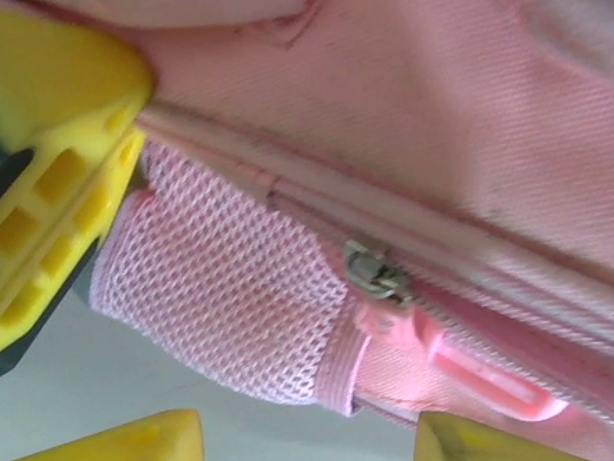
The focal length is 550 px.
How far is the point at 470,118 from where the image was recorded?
0.088 metres

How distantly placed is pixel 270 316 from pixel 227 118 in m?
0.049

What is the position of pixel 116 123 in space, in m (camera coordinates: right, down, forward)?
(-0.036, -0.020, 0.103)

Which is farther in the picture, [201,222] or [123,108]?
[201,222]

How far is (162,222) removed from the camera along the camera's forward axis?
132mm

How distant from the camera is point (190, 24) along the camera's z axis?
104 mm

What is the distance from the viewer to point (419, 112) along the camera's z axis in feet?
0.301

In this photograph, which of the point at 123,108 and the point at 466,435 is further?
the point at 123,108

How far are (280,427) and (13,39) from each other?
0.173 metres

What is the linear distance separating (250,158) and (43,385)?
0.222m

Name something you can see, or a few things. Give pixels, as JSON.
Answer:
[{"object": "metal zip slider", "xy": [376, 274]}]

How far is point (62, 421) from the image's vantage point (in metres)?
0.261

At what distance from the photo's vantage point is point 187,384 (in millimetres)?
235

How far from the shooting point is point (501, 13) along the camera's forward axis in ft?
0.280

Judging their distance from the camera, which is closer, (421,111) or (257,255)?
(421,111)

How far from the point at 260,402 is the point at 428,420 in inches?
5.75

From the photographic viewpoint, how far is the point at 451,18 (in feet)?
0.291

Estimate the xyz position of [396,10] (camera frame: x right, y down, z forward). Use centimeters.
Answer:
(1.5, -3.7, 9.2)
